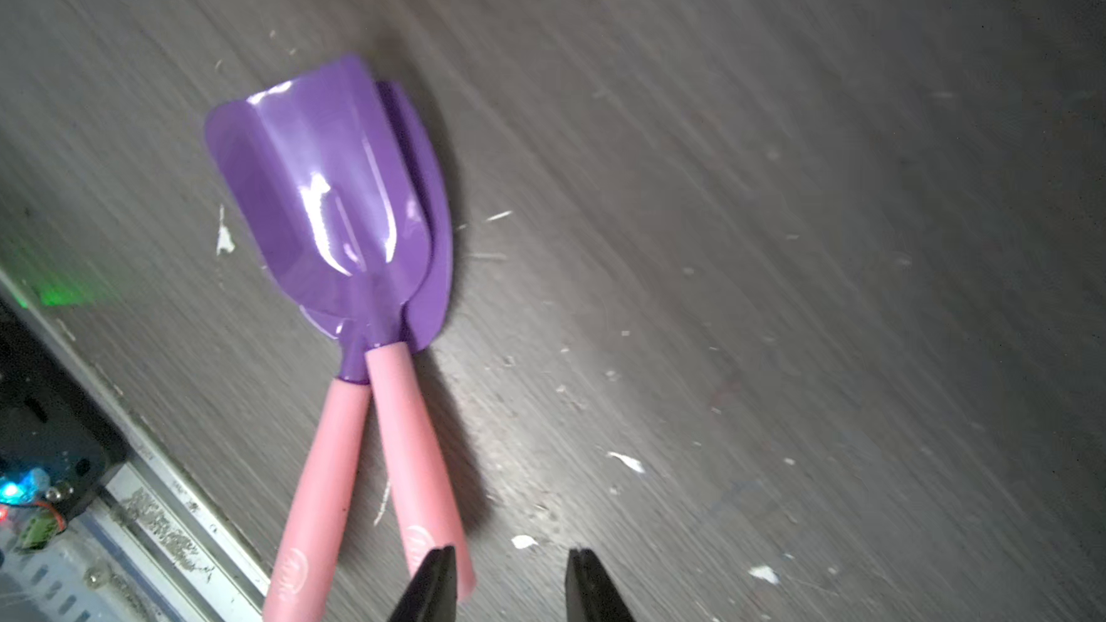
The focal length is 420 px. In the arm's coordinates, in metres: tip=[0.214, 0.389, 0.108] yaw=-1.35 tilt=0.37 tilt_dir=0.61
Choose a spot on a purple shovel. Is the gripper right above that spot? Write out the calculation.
Purple shovel: at (321, 149)
Going straight down, the gripper lands at: (552, 425)
Error right in the image ≈ -0.084 m
Error up in the image ≈ 0.104 m
Image right, in the arm's axes = (cos(yaw), sin(yaw)) = (cos(-1.35), sin(-1.35)) = (0.219, -0.976)
Image up, in the arm's axes = (-sin(yaw), cos(yaw)) = (0.976, 0.219)
Move = error right × image right + error up × image up = -0.084 × (0.219, -0.976) + 0.104 × (0.976, 0.219) = (0.083, 0.105) m
Goal = tip + move = (0.214, 0.389) + (0.083, 0.105) = (0.297, 0.494) m
Distance to move = √(0.083² + 0.105²) = 0.134 m
Lined up (within 0.02 m)? 0.134 ≥ 0.02, so no
